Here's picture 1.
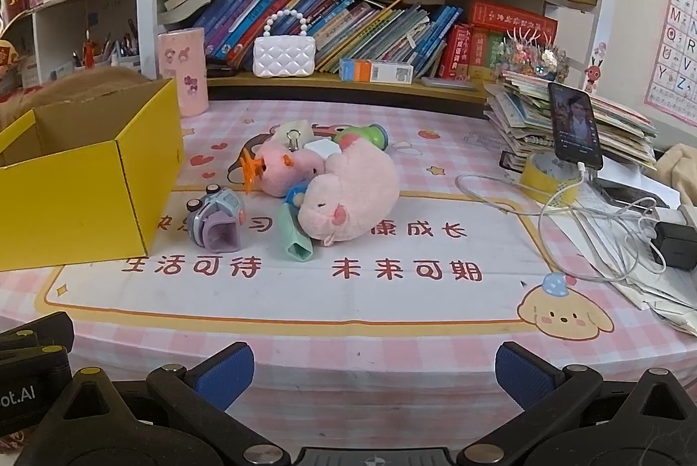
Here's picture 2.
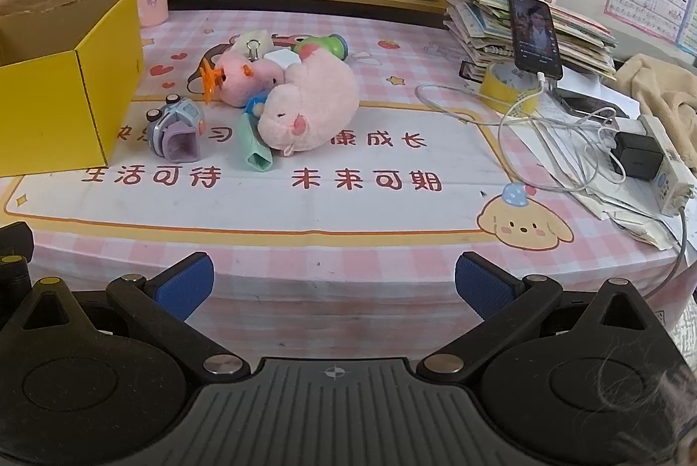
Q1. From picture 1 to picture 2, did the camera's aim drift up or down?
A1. Down.

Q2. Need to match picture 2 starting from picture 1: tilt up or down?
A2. Down.

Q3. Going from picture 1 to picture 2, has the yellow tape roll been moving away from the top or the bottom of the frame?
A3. The bottom.

